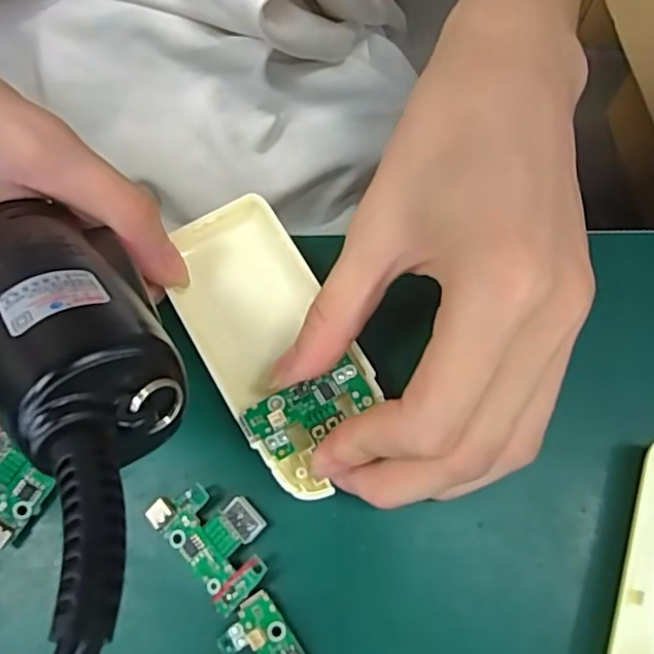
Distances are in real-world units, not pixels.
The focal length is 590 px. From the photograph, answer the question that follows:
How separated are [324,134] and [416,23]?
0.407ft

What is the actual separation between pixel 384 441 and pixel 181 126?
9.72 inches

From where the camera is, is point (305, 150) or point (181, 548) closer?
point (181, 548)

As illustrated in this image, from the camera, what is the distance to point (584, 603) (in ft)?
0.566

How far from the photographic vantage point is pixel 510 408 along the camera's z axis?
0.149m

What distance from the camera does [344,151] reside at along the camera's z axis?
0.358 metres

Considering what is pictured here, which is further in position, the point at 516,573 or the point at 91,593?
the point at 516,573

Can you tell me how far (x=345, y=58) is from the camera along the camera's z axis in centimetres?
34.9

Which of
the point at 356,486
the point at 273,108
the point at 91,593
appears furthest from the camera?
the point at 273,108

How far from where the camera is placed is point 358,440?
0.155 meters

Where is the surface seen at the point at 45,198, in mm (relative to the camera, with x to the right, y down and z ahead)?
(-79, -36, 174)

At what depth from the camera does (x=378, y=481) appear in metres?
0.166

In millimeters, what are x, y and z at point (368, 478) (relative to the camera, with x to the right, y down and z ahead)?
(13, 44, 169)

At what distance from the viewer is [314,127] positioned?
347 millimetres

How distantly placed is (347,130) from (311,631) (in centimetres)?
27.7

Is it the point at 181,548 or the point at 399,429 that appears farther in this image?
the point at 181,548

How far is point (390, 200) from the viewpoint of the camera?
169 millimetres

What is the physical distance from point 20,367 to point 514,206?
121mm

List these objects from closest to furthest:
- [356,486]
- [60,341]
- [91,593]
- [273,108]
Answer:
[91,593]
[60,341]
[356,486]
[273,108]

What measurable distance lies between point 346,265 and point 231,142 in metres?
0.189

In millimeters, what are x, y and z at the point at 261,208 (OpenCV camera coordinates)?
(-23, -42, 214)

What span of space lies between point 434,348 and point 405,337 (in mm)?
56

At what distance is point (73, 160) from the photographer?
18.0 cm
